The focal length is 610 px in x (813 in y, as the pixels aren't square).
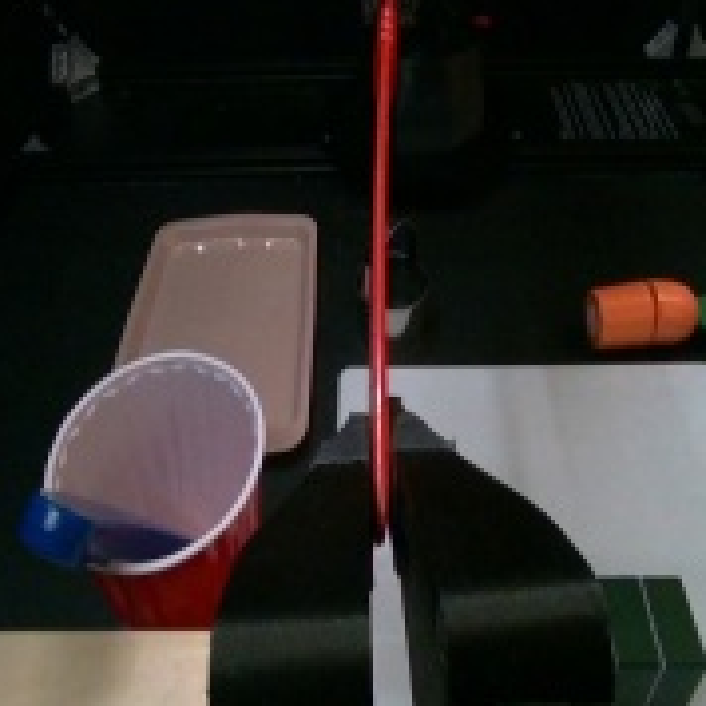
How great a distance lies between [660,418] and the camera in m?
0.40

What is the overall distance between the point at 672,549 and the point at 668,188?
31.5cm

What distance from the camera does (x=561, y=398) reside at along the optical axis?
412mm

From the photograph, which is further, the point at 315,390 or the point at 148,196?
the point at 148,196

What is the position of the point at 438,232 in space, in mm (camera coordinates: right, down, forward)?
(76, -81, 542)

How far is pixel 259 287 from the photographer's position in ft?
1.61

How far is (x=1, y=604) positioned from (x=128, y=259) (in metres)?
0.25

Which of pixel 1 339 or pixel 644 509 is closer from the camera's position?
pixel 644 509

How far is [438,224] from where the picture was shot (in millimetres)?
552

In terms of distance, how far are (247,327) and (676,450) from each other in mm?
301

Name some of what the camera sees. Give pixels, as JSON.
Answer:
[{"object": "blade", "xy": [382, 144]}]

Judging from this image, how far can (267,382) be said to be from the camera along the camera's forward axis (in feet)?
1.41

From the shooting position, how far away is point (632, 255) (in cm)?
50.9

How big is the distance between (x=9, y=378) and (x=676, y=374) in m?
0.48

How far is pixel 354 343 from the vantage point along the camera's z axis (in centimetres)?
46.3

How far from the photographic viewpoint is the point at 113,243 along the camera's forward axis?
55.3 centimetres

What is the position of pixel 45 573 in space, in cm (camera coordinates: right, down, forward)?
(-17.9, 9.6, 35.6)
